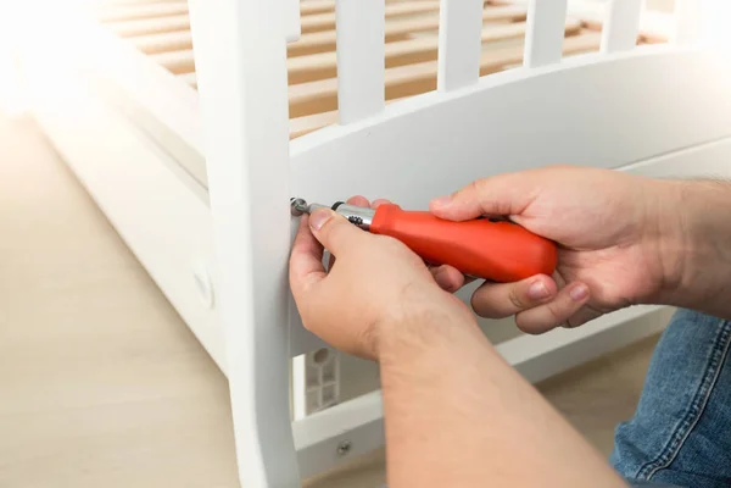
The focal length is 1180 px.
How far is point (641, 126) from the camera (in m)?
0.98
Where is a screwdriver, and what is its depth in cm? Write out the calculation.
Location: (453, 239)
Endpoints: (290, 200), (553, 264)
Span in pixels = sqrt((553 - 290)**2 + (264 - 200)**2) = 271 px
Physical span ~ 18.0 cm
Depth = focal length * physical span / span in pixels = 1180 * 18.0 / 271 = 78.4 cm
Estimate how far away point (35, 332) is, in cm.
117.5
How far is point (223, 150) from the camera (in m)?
0.80
